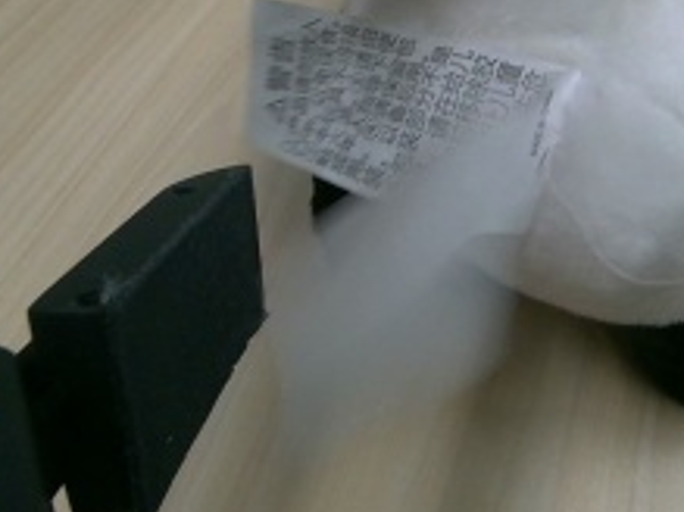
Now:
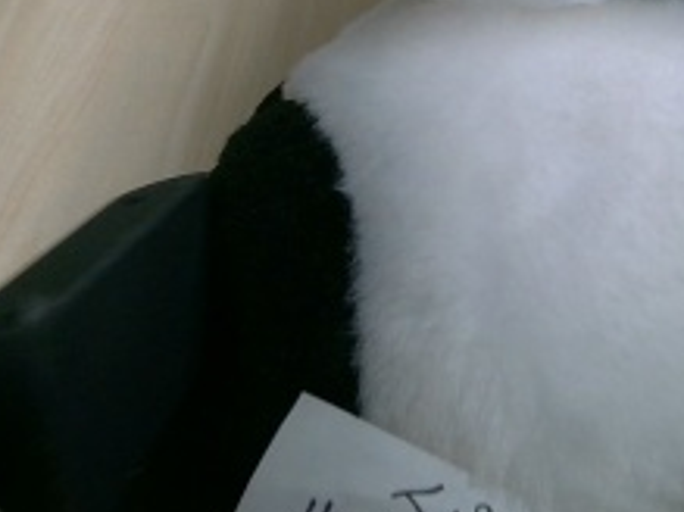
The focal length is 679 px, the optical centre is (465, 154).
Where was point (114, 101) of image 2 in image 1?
hidden
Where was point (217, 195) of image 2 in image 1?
on the gripper
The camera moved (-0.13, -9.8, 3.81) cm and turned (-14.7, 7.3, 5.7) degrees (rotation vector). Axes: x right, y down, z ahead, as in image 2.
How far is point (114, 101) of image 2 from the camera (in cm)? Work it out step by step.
Same point in image 1: hidden, so can't triangulate
Depth ≈ 21.6 cm
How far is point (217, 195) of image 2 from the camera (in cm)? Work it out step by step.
Same point in image 1: it moves with the camera, so can't triangulate
Depth ≈ 9.3 cm
